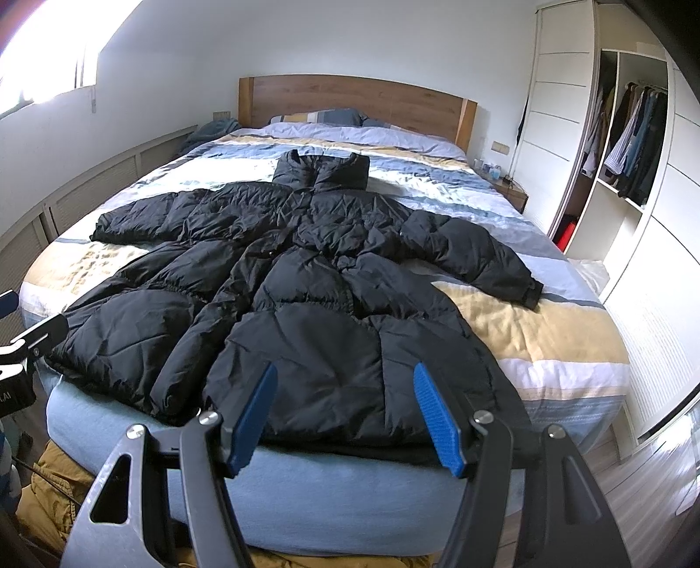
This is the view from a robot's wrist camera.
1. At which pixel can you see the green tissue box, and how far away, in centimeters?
Can't see any green tissue box
2. Locate the nightstand and estimate the distance from the camera (centimeters).
(510, 188), 165.8 centimetres
3. distance from camera to the point at (525, 305) in centimeters?
47.0
4. From the camera's viewpoint, is the point at (401, 83) closer in than the point at (277, 432)?
No
